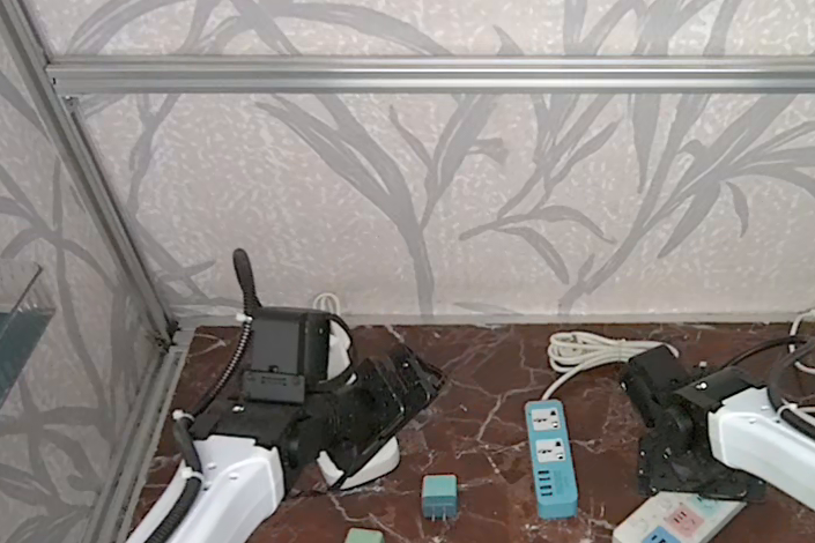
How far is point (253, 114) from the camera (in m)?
1.03
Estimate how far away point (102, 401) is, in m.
1.14
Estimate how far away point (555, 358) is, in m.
1.19
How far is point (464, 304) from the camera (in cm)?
127.0
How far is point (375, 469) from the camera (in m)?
1.07
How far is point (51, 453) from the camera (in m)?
1.02
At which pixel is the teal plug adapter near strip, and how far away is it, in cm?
(441, 496), 103.1 cm
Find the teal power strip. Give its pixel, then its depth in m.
(548, 443), 1.073 m
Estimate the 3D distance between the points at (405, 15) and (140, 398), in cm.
66.5
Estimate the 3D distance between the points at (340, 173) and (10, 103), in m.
0.37
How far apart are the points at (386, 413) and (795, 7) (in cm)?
63.4
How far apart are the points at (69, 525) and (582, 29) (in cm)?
86.2
